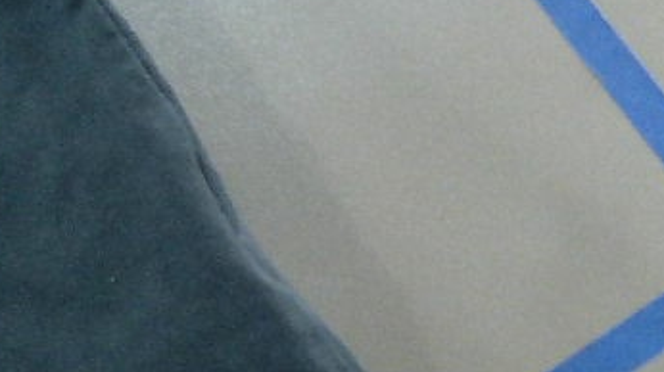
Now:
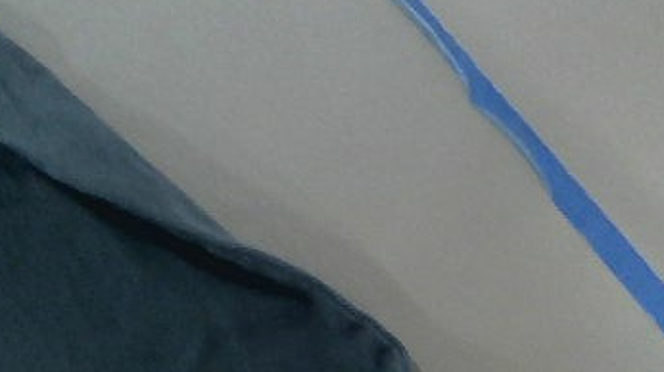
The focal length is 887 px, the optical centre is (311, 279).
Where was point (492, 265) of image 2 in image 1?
[386, 0]
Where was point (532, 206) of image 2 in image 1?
out of view
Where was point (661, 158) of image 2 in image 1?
out of view
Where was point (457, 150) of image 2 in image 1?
out of view
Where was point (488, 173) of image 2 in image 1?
out of view
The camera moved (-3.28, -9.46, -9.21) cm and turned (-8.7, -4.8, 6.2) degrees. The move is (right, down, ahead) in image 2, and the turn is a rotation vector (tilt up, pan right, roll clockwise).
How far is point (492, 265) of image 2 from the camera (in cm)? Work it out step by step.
In image 1: (386, 0)
Lens distortion: small
With the camera's turn undone = (386, 0) rotated by (8.7, 4.8, -6.2) degrees = (428, -171)
Disparity in y = -171 - 265 = -436 px
Pixels from centre = -171 - 279 = -450 px
Depth = (focal length * move down - pixels from centre * move ahead) / disparity = (887 * (-9.46) - (-450) * (-9.21)) / (-436) = (-8391.02 - 4144.5) / (-436) = -12535.52 / (-436) = 28.8 cm
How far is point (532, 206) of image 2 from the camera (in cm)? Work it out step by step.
In image 1: out of view, so can't triangulate
Estimated depth: about 28.5 cm
